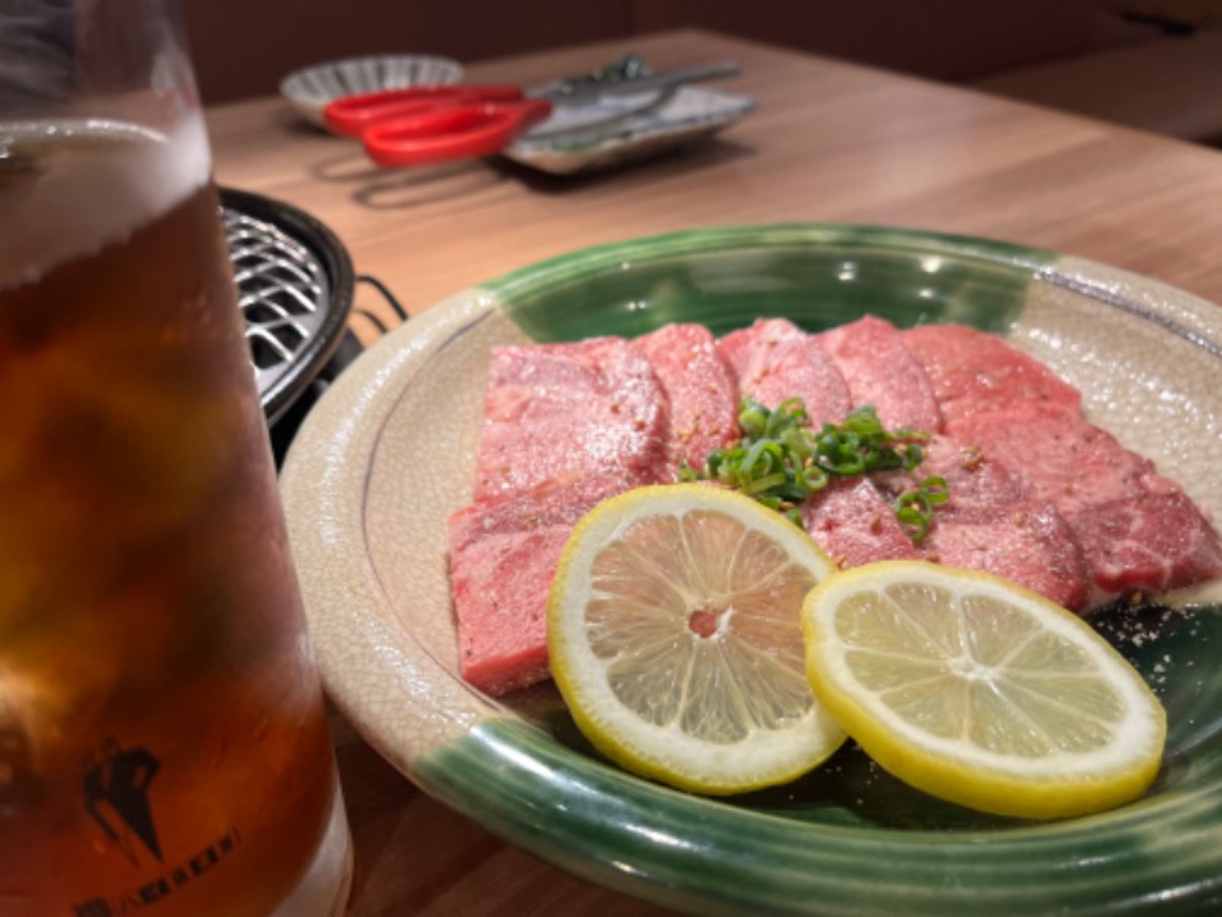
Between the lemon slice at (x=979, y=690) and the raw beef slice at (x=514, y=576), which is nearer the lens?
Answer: The lemon slice
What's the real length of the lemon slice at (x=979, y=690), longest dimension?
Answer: 0.064 m
